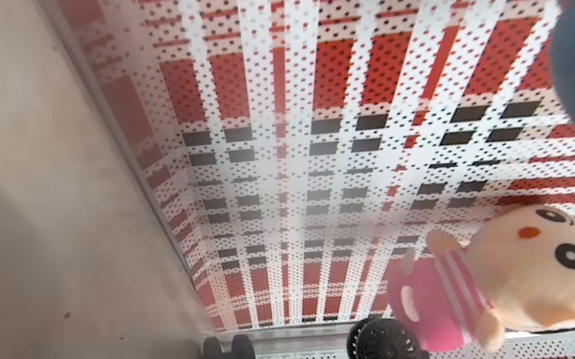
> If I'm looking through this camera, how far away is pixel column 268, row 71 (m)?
0.327 metres
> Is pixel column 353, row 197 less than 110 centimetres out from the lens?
Yep
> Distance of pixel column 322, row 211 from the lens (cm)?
50.1 centimetres
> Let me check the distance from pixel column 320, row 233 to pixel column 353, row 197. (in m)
0.071 metres
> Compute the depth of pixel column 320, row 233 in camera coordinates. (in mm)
540 millimetres
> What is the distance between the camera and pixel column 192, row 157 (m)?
0.393 metres
